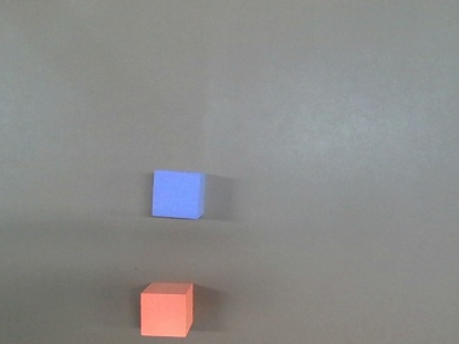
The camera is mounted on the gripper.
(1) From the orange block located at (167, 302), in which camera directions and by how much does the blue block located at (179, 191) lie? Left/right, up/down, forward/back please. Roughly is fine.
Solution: Right by 2 cm, up by 15 cm, back by 2 cm
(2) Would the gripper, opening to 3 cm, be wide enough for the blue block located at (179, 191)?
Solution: No
